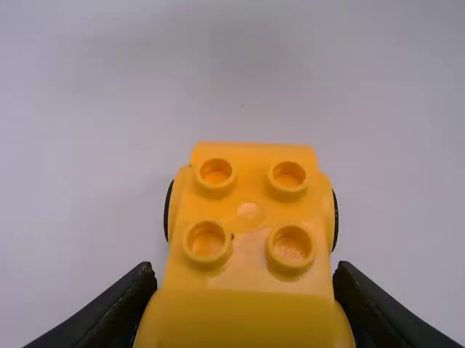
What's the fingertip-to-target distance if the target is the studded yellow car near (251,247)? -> 4 centimeters
